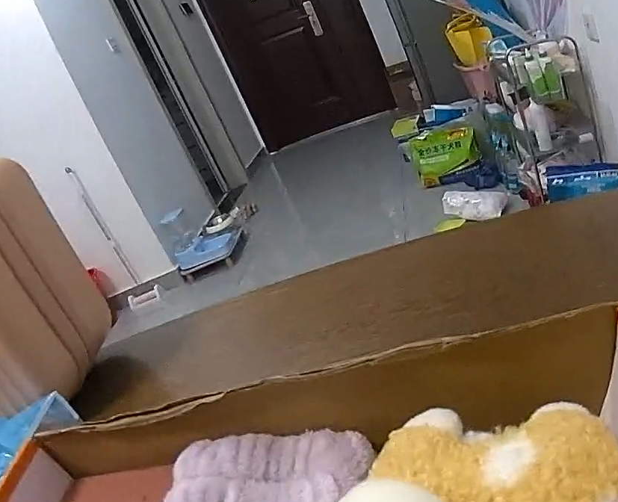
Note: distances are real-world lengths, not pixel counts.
The straight-line distance between the spot at x=400, y=290 and the spot at x=346, y=252 is 6.5 feet.
Of the spot at x=356, y=150 and the spot at x=456, y=28, the one sitting further away is the spot at x=356, y=150.
The spot at x=249, y=284 is at a depth of 8.2 feet.
The spot at x=356, y=150 and the spot at x=249, y=284 are 5.4 feet apart.
Taking the spot at x=346, y=252 as the reference, the spot at x=209, y=4 is farther away by 6.2 feet.
Of the spot at x=66, y=211 and the spot at x=400, y=290, nearest the camera position is the spot at x=400, y=290.
The actual distance between the spot at x=456, y=28 and the spot at x=209, y=4 is close to 8.6 feet.
